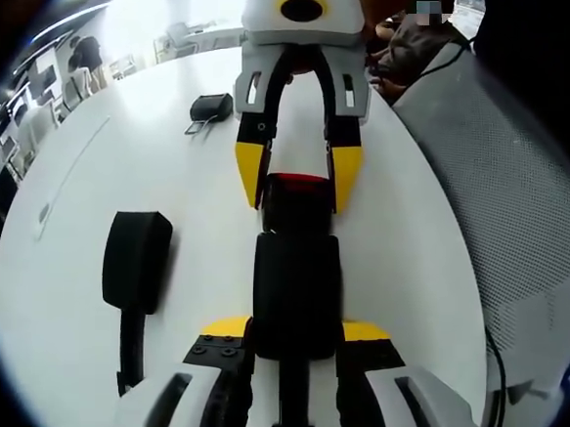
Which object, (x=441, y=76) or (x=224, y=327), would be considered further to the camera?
(x=441, y=76)

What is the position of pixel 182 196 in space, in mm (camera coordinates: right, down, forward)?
(-92, -15, 170)

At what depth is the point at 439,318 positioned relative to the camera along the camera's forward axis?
11.5cm

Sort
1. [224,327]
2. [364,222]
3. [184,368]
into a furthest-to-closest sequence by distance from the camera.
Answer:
[364,222], [224,327], [184,368]

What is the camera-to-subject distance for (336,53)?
4.51 inches

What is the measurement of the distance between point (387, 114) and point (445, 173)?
13.1 cm

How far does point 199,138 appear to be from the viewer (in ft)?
0.71

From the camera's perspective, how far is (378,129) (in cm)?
24.2

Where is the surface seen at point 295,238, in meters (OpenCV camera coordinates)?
(0.006, 0.014, 0.116)

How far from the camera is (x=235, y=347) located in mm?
70

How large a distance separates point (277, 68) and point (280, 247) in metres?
0.13

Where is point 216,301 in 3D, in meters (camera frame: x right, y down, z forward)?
(-0.046, 0.058, 0.124)

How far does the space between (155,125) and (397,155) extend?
32.7 cm

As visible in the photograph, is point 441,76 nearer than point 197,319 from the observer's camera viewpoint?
No

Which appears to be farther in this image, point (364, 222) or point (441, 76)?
point (441, 76)

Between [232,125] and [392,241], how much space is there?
214 mm

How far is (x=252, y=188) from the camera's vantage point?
0.15 meters

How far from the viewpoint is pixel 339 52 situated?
0.11m

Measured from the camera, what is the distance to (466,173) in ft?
0.56

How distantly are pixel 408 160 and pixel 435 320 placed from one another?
17.8cm

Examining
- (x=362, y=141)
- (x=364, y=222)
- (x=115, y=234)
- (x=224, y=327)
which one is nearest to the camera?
(x=224, y=327)

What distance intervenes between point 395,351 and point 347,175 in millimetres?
111

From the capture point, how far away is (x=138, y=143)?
0.717 ft
